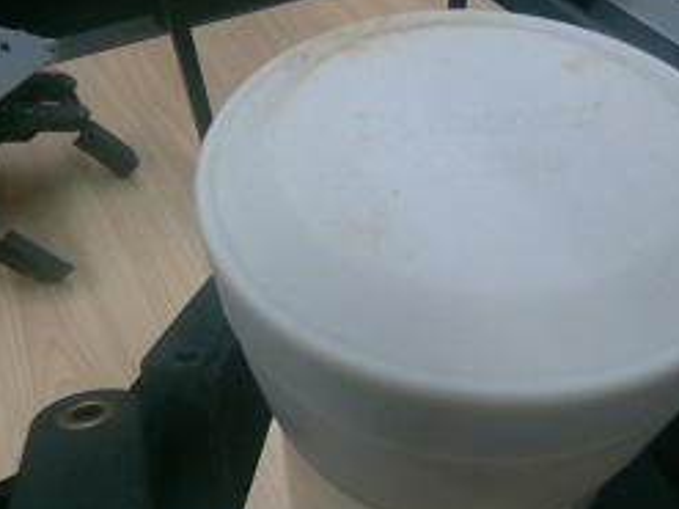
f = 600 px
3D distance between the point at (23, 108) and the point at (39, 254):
10 centimeters
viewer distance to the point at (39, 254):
36 centimeters
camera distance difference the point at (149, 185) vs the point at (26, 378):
9 centimeters
